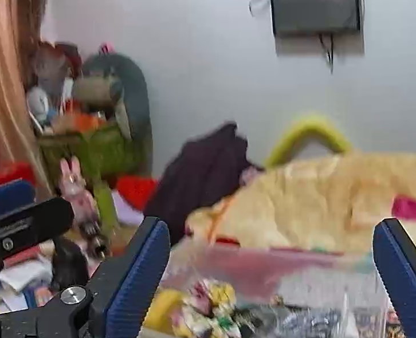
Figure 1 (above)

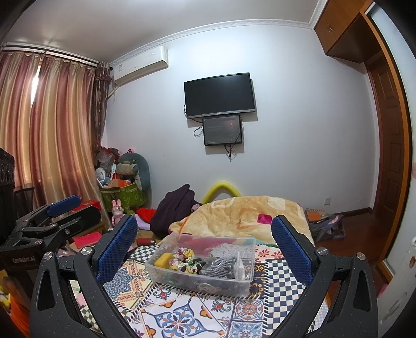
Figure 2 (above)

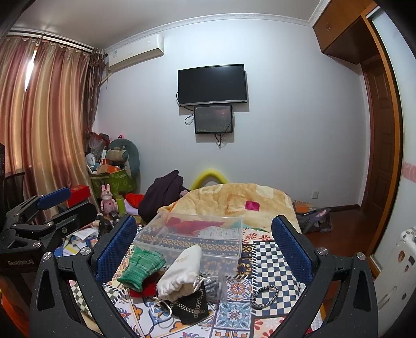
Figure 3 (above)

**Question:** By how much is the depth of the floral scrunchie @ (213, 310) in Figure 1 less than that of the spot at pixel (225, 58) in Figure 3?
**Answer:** 1.109 meters

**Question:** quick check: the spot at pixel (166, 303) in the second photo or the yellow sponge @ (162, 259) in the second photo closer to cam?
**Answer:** the spot at pixel (166, 303) in the second photo

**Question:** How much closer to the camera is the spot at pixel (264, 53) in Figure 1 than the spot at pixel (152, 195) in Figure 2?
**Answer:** 0.422 meters

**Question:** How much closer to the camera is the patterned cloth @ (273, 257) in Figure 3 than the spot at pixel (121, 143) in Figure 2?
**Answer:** 1.680 meters

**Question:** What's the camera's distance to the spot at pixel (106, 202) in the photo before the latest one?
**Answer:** approx. 1.669 meters

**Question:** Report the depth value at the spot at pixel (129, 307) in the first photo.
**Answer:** approx. 0.089 meters

